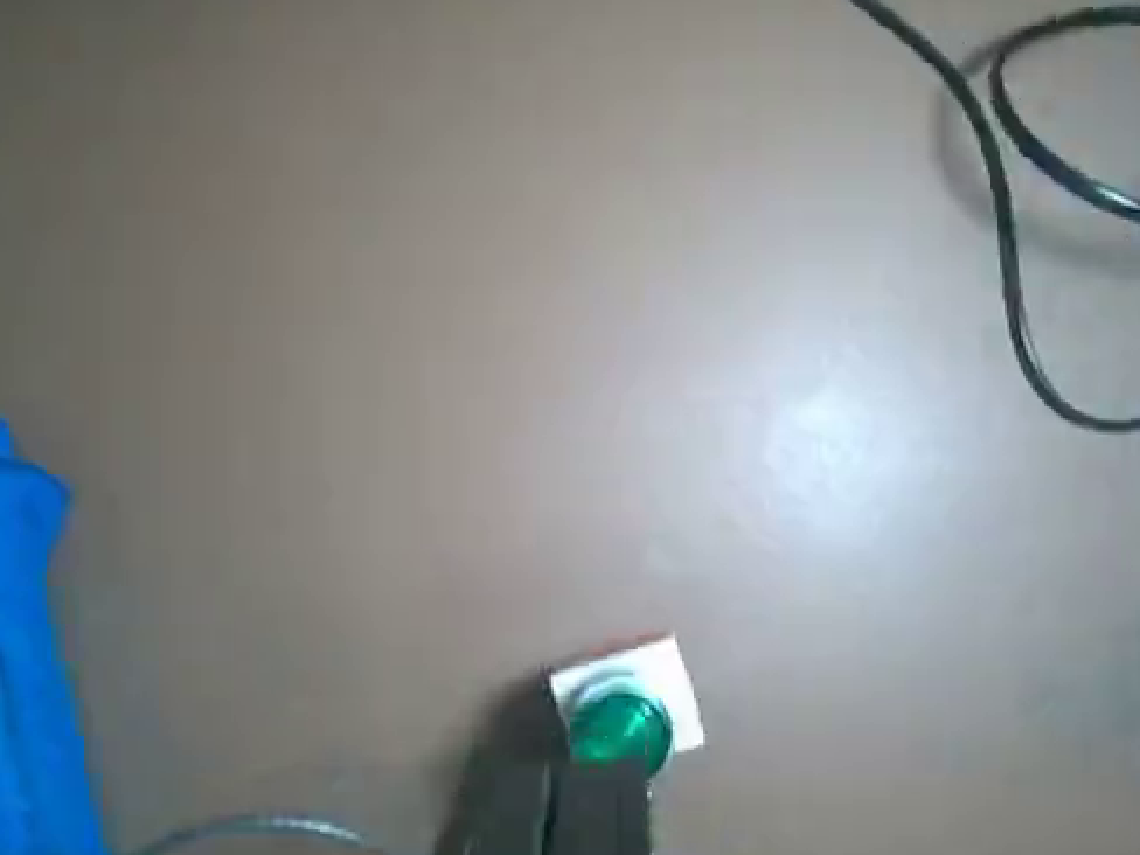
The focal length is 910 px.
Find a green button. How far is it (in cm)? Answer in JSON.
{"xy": [617, 725], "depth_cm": 21.7}
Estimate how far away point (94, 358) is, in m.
0.298
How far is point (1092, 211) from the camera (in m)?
0.289
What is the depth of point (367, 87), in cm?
29.4
